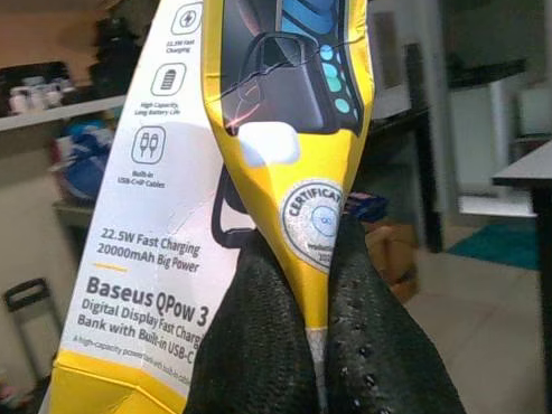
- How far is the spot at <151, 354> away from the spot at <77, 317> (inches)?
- The spot at <151, 354> and the spot at <77, 317> sit about 1.0 inches from each other.
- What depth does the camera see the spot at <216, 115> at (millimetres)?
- The spot at <216, 115> is at a depth of 86 millimetres.
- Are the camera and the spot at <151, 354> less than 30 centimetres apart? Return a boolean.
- True
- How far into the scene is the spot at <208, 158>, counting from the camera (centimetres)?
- From where the picture was taken, the spot at <208, 158> is about 12.5 centimetres away.
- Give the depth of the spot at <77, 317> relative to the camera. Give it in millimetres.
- The camera is separated from the spot at <77, 317> by 131 millimetres.
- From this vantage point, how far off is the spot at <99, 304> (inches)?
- The spot at <99, 304> is at a depth of 5.1 inches.
